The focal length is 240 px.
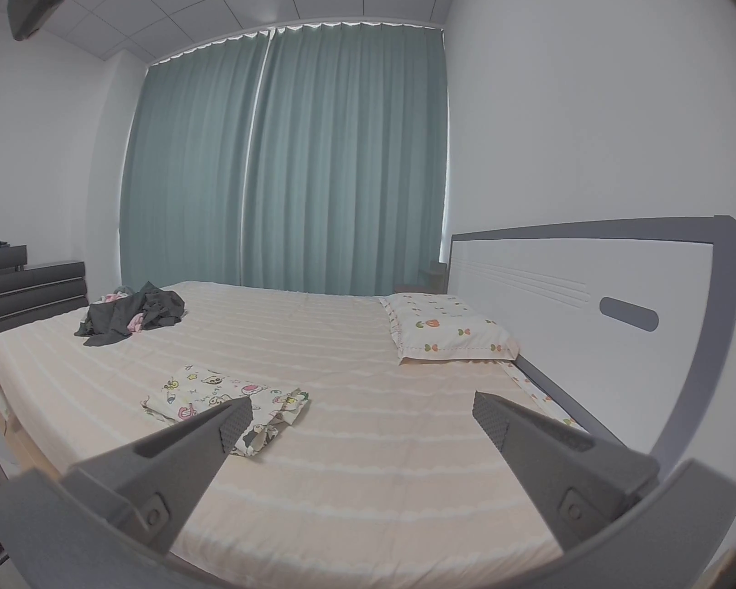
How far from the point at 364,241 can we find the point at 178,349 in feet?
4.79

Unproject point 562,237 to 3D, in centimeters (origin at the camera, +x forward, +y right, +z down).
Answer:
(54.1, 54.7, -15.2)

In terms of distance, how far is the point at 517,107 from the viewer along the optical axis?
2.306 feet

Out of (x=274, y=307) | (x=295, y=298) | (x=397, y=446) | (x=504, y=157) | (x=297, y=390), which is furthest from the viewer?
(x=295, y=298)

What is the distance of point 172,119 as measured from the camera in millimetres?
1544

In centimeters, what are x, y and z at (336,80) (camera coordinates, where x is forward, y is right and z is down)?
(151.8, -24.7, -178.3)

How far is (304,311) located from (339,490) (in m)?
0.93

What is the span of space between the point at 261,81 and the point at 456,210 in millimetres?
2009

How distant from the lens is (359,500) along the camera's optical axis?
27.5 cm

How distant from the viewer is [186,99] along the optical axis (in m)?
1.50

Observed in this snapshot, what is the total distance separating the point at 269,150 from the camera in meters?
1.65

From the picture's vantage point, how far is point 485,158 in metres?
1.05

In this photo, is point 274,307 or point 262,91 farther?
point 262,91

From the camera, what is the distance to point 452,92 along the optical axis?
1.44 metres

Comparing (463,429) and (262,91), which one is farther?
(262,91)

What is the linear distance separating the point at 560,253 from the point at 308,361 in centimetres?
78.2

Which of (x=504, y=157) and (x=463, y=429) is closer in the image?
(x=463, y=429)

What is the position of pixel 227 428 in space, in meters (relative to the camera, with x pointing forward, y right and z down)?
(0.071, -0.050, 0.049)

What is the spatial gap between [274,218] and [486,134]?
5.234ft

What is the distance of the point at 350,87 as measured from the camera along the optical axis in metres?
1.53

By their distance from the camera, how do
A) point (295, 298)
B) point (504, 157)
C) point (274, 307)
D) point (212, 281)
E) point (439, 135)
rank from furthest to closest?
point (212, 281) → point (439, 135) → point (295, 298) → point (274, 307) → point (504, 157)

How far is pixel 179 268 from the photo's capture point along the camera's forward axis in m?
1.85

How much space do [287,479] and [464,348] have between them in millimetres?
613
